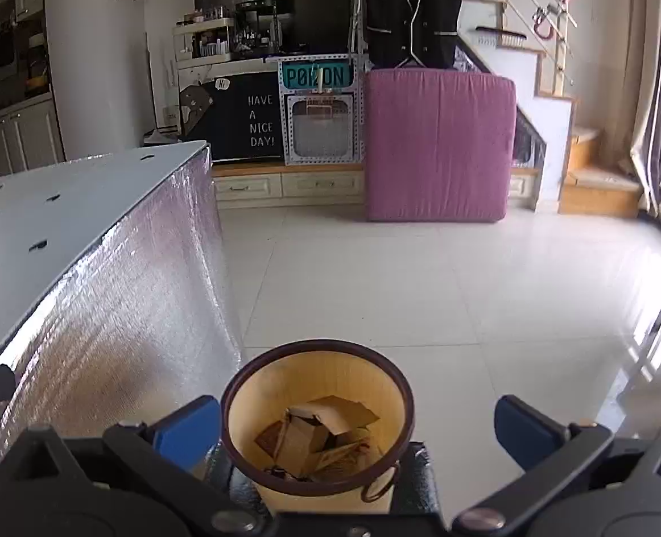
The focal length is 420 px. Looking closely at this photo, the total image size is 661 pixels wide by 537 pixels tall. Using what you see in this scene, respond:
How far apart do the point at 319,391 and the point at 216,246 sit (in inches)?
13.17

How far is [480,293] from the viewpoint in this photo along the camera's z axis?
157.7 centimetres

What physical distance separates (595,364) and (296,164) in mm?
1732

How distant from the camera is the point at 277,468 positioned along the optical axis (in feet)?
1.780

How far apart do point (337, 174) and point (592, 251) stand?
1392 mm

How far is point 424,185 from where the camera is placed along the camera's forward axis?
6.576 feet

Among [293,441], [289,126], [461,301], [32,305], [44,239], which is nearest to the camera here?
[32,305]

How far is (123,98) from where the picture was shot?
7.285ft

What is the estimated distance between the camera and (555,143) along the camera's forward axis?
6.636 ft

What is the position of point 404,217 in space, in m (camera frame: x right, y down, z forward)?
(0.364, -0.258, 2.088)

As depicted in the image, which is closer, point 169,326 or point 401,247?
point 169,326

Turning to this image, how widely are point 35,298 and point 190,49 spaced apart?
7.245ft

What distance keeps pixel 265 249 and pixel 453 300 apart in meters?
0.893

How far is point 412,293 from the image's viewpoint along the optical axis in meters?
1.600

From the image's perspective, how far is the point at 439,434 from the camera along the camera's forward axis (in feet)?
3.376

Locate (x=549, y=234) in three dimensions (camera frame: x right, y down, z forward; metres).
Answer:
(1.128, -0.193, 1.999)

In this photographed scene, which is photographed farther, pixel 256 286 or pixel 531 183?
pixel 531 183

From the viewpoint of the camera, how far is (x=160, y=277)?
541 mm

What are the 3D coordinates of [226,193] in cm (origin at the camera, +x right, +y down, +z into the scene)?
(-59.5, -43.1, 235.0)

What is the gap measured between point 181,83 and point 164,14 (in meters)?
0.642

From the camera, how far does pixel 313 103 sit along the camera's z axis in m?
2.052

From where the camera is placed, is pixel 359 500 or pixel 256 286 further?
pixel 256 286

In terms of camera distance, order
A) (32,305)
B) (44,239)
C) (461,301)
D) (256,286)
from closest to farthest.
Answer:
1. (32,305)
2. (44,239)
3. (461,301)
4. (256,286)
